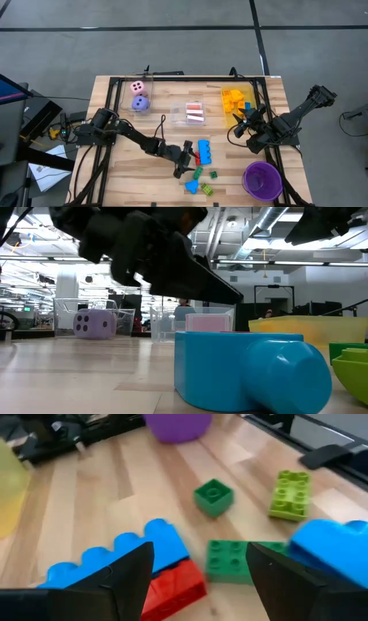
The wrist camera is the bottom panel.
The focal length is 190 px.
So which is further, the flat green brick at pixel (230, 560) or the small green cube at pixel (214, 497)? The small green cube
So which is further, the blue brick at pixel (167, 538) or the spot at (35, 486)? The spot at (35, 486)
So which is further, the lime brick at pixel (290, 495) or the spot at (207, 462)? The spot at (207, 462)
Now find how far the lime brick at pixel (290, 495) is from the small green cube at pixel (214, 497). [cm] About 7.5 cm
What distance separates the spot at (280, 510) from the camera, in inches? About 7.0 in
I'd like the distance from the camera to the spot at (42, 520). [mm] About 257 mm
